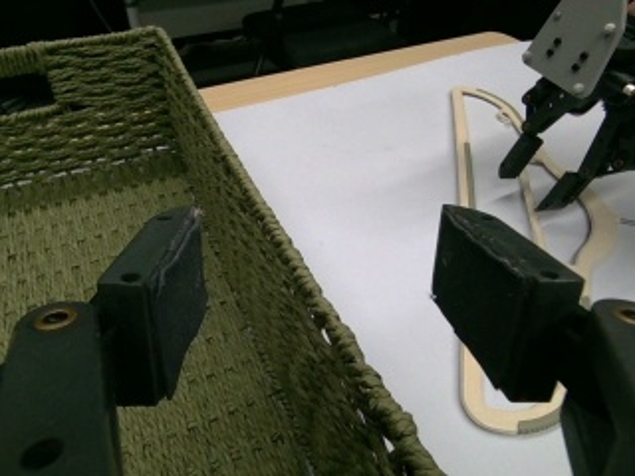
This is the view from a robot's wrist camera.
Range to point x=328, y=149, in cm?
43.4 cm
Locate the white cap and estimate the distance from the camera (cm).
Not in this picture
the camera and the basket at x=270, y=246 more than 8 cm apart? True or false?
True
